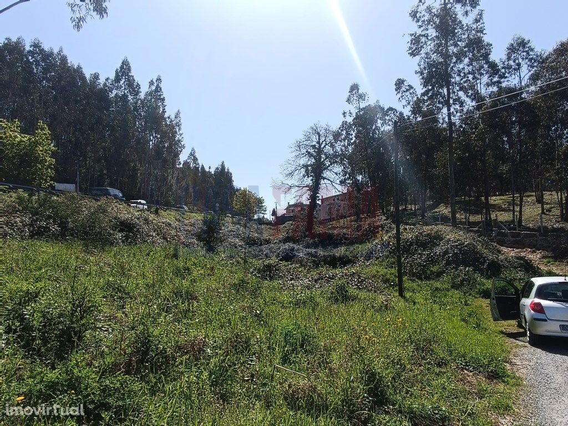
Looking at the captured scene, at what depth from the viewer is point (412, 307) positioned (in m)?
10.7

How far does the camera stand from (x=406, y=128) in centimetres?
3584

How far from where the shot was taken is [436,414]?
4.28 metres

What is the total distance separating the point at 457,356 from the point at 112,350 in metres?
6.31

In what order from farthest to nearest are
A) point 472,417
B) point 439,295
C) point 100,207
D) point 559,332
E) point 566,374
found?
point 100,207 > point 439,295 > point 559,332 > point 566,374 > point 472,417

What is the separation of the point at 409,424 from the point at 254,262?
1350 cm

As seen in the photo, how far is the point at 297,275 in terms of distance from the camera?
606 inches

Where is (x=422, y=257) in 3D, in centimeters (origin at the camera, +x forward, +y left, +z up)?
(1841, -794, -252)

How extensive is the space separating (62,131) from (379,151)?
4685 centimetres

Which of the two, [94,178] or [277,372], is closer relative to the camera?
[277,372]

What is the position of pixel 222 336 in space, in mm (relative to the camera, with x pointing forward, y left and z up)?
(5707, 1087, -2188)

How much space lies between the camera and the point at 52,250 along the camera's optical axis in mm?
10719

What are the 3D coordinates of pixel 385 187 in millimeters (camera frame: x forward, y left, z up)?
(41188, -12951, 3229)

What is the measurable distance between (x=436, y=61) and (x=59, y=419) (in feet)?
90.3

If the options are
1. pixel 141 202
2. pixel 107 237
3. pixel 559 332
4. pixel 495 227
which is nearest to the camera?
pixel 559 332

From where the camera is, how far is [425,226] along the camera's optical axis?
22.3 metres

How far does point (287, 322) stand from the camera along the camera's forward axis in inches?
276

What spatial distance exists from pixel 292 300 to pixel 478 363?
5.01 metres

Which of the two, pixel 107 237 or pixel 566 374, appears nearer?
pixel 566 374

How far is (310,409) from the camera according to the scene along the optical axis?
13.7 ft

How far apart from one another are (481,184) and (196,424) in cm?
4093

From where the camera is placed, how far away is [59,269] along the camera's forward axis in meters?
8.22

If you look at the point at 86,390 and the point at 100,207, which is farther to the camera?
the point at 100,207
